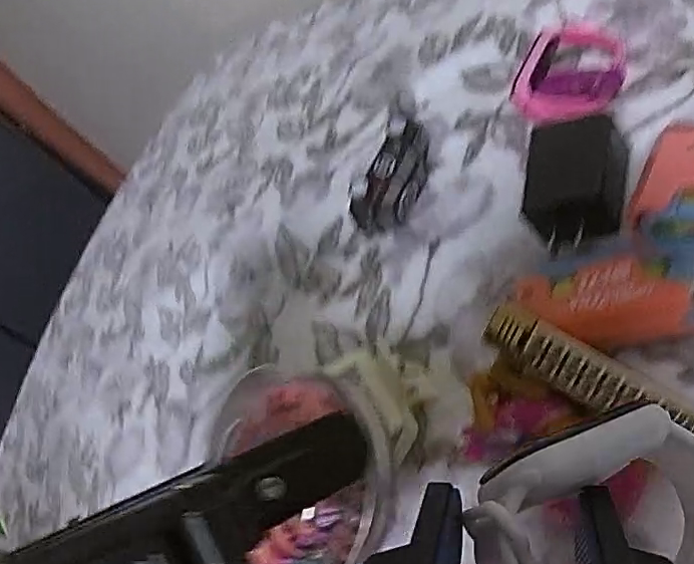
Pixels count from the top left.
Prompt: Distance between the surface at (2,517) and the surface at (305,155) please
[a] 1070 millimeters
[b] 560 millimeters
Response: [b] 560 millimeters

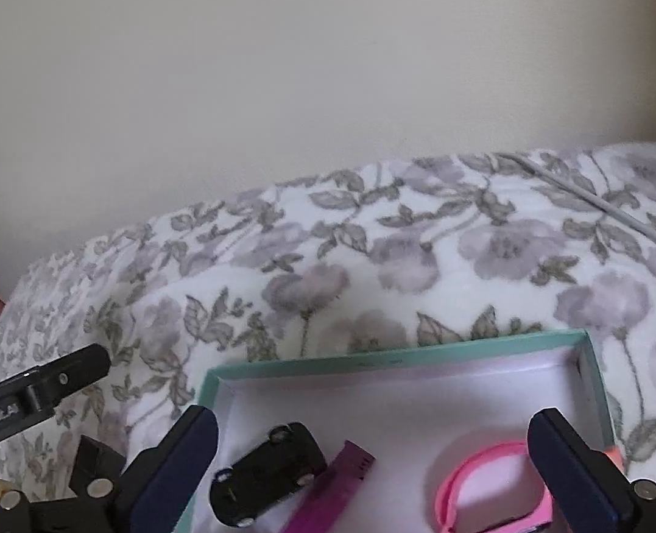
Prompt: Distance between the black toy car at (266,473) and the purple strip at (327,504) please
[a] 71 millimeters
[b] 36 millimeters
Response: [b] 36 millimeters

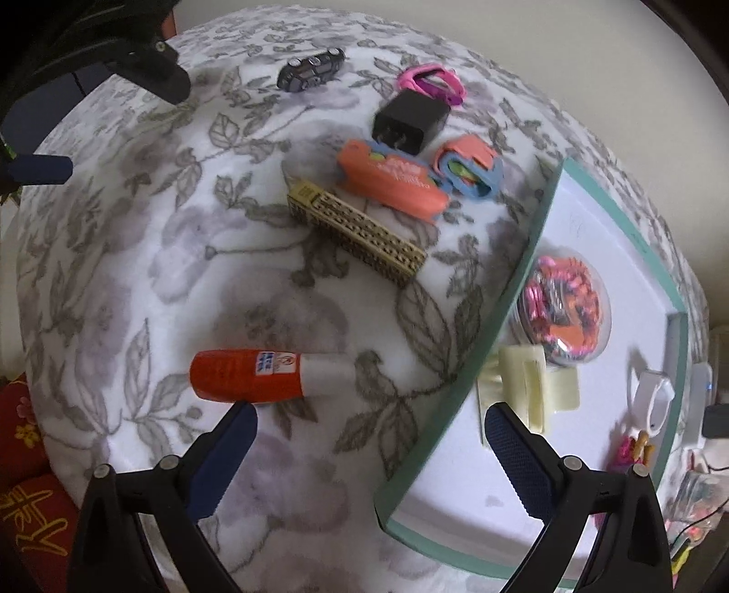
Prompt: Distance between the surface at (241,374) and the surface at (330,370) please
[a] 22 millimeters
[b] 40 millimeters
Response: [b] 40 millimeters

